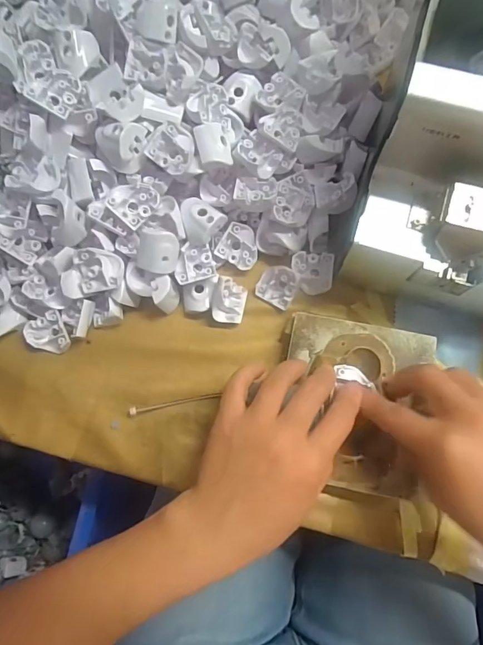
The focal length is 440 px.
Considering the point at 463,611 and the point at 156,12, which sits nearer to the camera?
the point at 156,12

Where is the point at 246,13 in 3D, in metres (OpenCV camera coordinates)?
(0.004, -0.244, 0.347)

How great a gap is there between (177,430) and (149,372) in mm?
49

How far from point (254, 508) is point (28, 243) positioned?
25.4 cm

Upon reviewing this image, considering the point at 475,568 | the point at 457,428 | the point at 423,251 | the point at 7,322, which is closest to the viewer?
the point at 457,428

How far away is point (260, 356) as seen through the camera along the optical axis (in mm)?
347

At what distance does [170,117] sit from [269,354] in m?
0.192

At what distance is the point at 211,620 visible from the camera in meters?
0.354

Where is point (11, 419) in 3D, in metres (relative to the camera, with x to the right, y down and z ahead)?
(-0.178, 0.075, 0.339)

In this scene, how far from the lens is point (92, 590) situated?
242mm

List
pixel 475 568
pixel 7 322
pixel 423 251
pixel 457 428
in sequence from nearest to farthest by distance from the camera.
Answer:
pixel 457 428 < pixel 423 251 < pixel 475 568 < pixel 7 322

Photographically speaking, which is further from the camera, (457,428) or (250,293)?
(250,293)

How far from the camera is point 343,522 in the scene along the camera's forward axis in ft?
1.035

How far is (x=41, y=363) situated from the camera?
0.347 m

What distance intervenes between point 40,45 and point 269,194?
0.194 meters

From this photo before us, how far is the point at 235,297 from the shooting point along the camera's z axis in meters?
0.348

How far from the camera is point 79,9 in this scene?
320 millimetres

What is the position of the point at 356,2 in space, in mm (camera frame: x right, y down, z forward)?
(96, -268, 367)

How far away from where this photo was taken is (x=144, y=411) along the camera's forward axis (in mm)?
330

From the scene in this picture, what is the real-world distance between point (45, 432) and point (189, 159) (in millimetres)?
231

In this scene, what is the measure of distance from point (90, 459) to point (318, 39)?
0.376 m

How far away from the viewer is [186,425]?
33.4cm

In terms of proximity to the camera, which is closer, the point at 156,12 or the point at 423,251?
the point at 423,251
